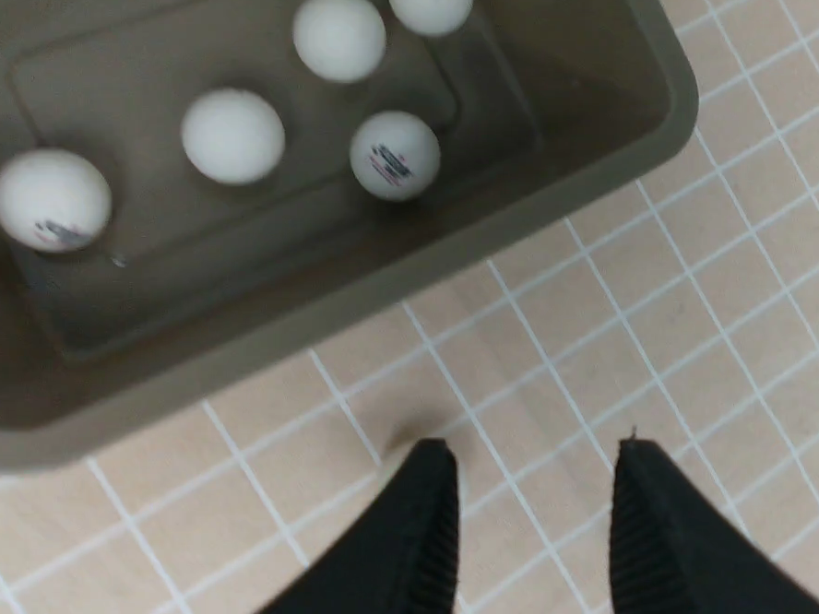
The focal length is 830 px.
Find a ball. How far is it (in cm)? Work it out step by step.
Position in the image: (233, 128)
Edge pixels: (182, 136), (285, 136)
Size in pixels = 285 - 182 = 103 px
Real size: about 4.0 cm
Depth = focal length * real size / size in pixels = 830 * 4.0 / 103 = 32.2 cm
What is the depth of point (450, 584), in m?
0.11
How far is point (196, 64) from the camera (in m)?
0.37
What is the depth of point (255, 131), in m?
0.34
